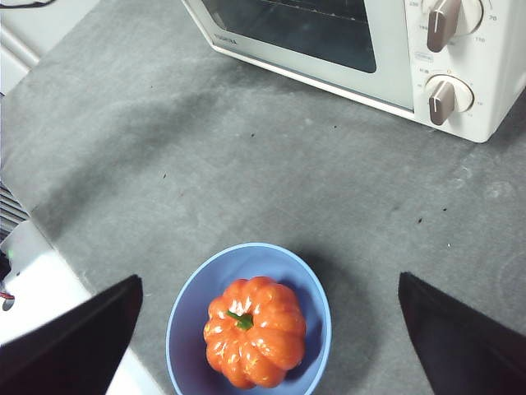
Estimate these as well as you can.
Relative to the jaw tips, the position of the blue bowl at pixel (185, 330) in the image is lower.
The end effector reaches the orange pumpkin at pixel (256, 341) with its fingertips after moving 1 centimetre left, 12 centimetres down and 11 centimetres forward.
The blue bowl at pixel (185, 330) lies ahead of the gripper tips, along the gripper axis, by 14 centimetres.
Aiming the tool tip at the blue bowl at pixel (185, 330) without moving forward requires 7 centimetres left and 14 centimetres down.
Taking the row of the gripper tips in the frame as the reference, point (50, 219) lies above it.
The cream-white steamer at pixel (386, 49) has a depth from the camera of 29 centimetres.
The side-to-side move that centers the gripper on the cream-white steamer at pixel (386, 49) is 9 centimetres right.
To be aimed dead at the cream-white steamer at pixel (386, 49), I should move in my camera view up.
